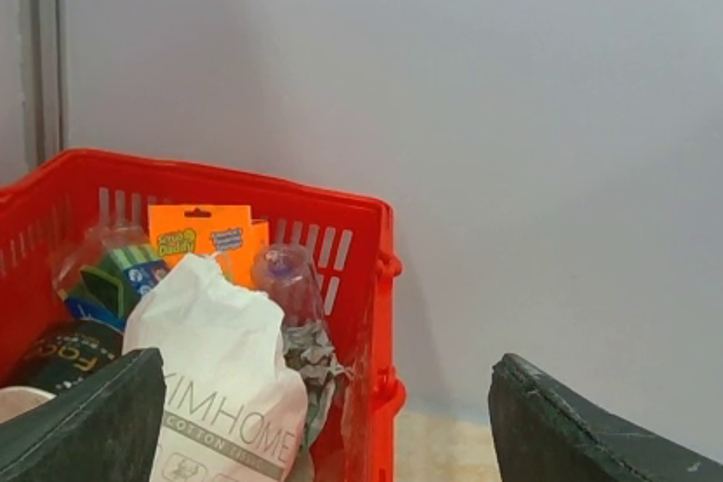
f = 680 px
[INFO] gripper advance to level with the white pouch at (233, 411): 117 millimeters
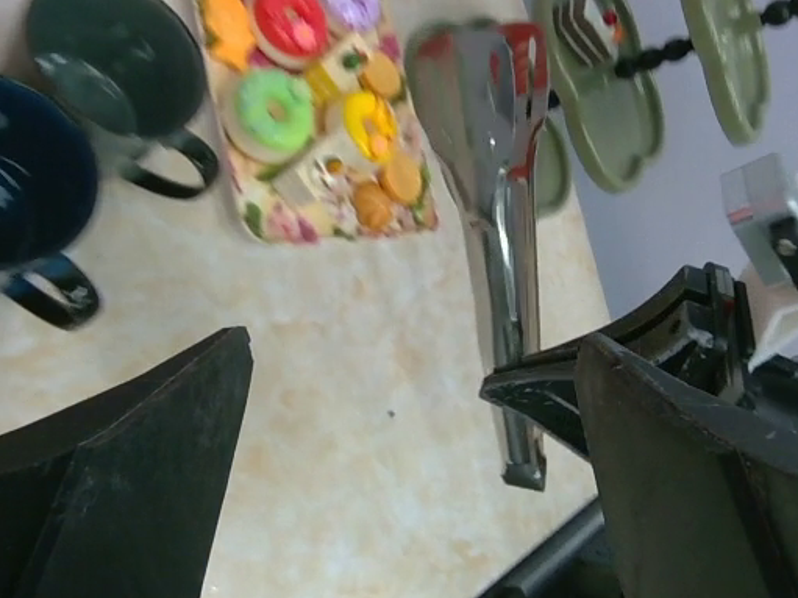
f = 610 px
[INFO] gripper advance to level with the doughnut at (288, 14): 368 millimeters
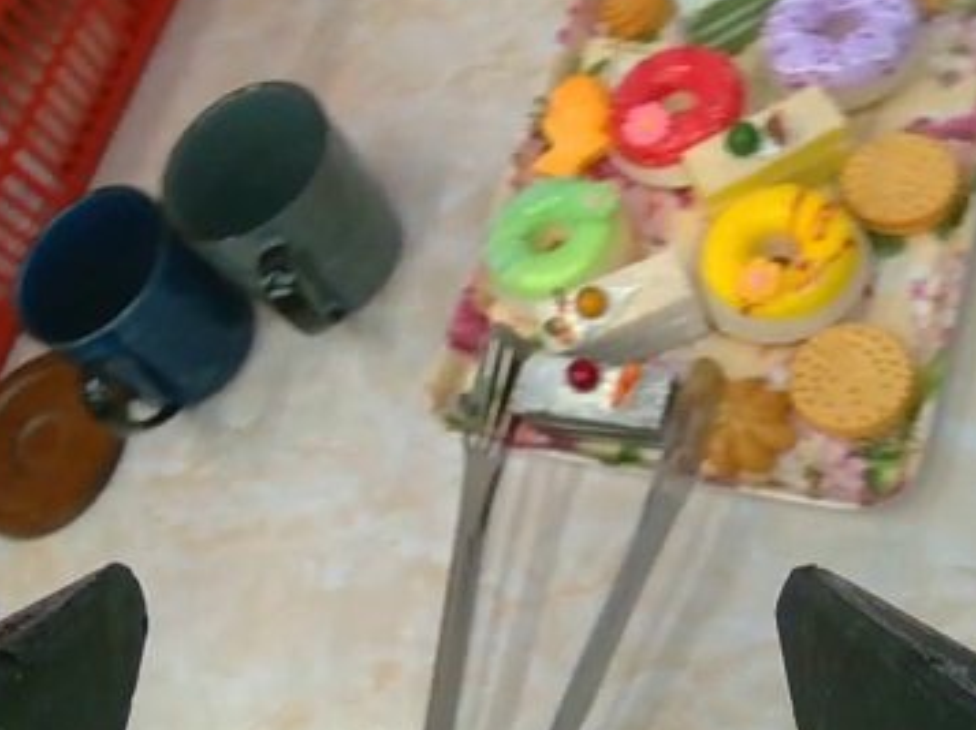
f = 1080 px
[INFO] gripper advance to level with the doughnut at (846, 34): 350 millimeters
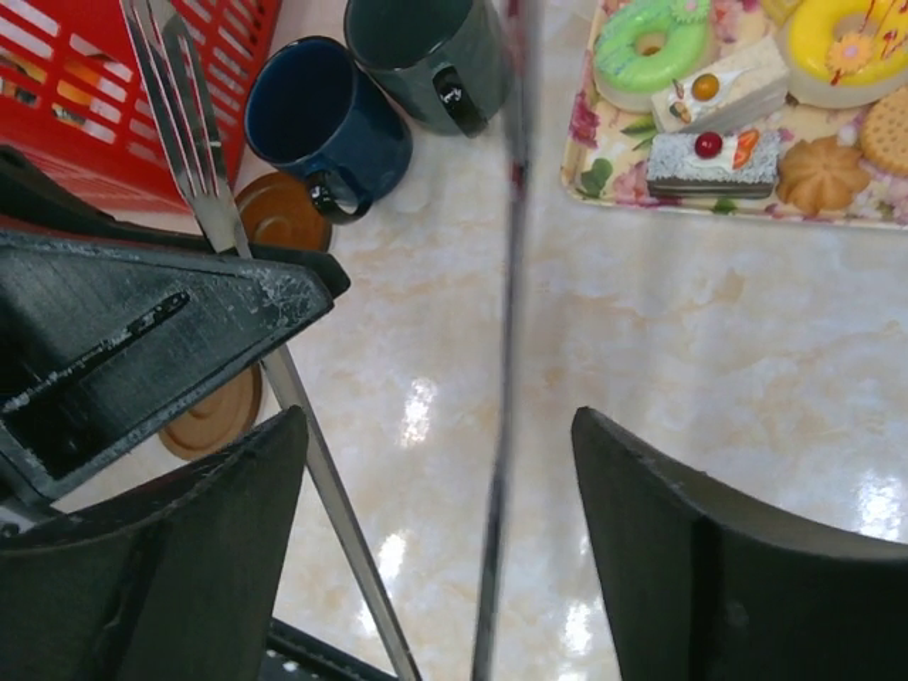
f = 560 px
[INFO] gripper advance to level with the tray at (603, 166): 232 millimeters
